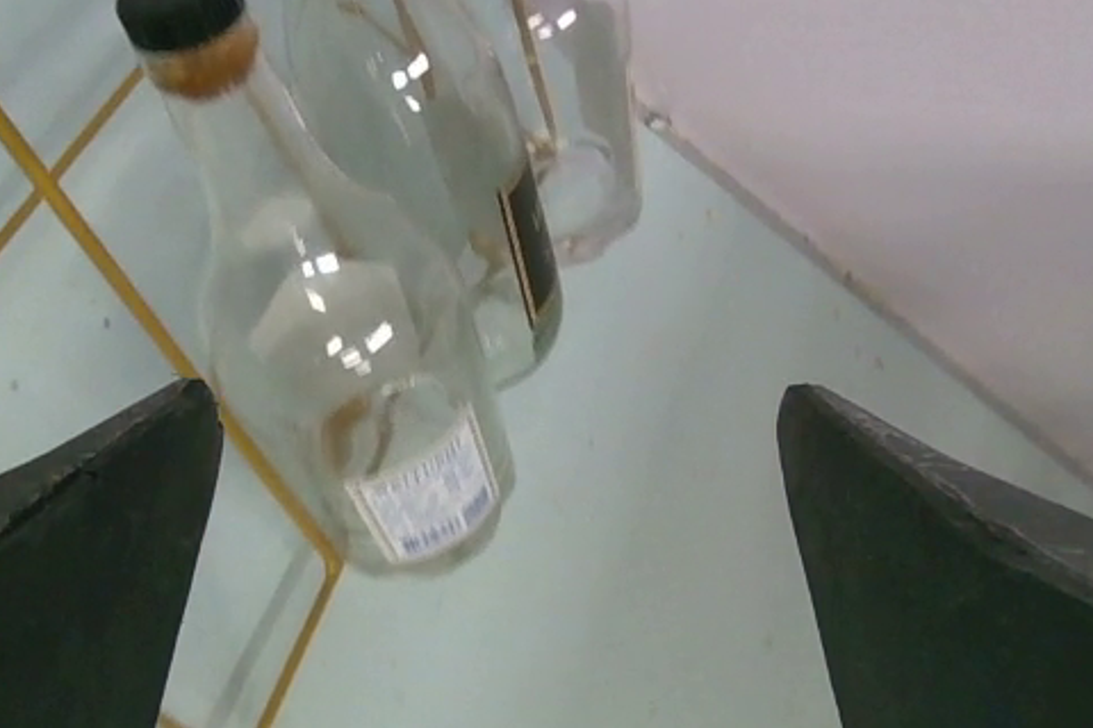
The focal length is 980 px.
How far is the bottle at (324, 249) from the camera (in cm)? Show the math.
Actual size ≈ 7.0 cm
Edges: (205, 338), (391, 200)
Apparent size = sqrt((391 - 205)^2 + (338 - 200)^2) = 232 px
Distance = focal length * actual size / apparent size = 980 * 7.0 / 232 = 29.6 cm
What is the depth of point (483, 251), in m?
0.371
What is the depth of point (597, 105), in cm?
43.1
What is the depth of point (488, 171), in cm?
35.9
